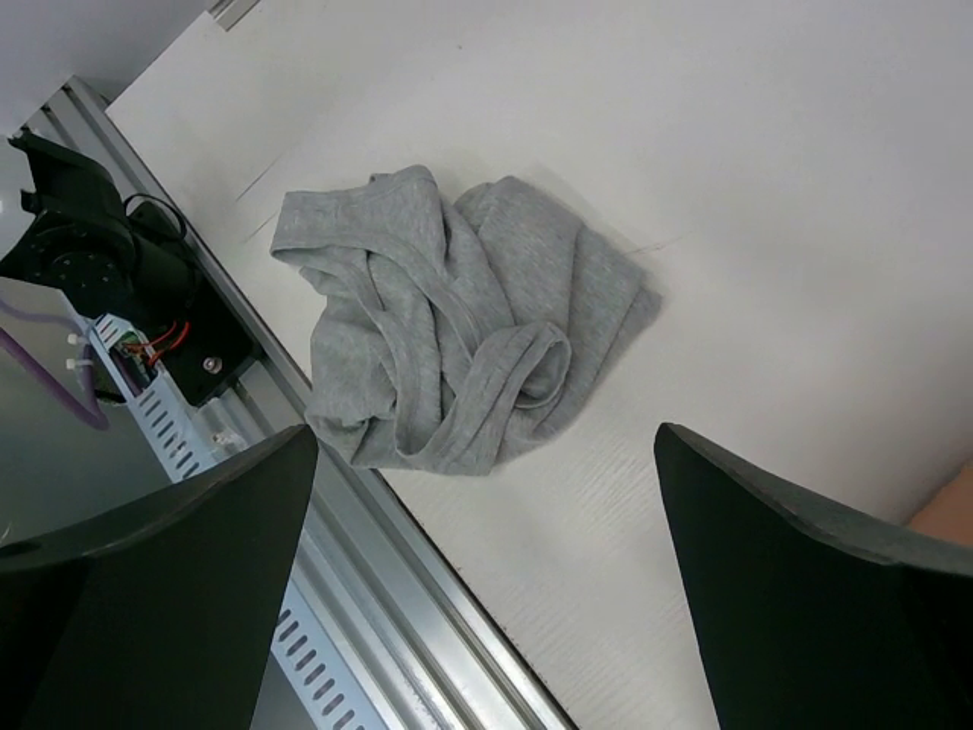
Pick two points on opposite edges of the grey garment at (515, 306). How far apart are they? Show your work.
True size ≈ 21.6 cm
Opposite edges: (312, 348), (641, 280)
Size in the image = √((641 - 312)² + (348 - 280)²) = 336 px
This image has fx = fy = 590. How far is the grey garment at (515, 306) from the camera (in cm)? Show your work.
Depth = focal length × true size / size in the image = 590 × 21.6 / 336 = 37.9 cm
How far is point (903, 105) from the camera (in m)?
0.37
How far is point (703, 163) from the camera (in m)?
0.40
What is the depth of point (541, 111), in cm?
43.9
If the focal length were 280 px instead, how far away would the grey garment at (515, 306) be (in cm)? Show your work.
Depth = focal length × true size / size in the image = 280 × 21.6 / 336 = 18.0 cm
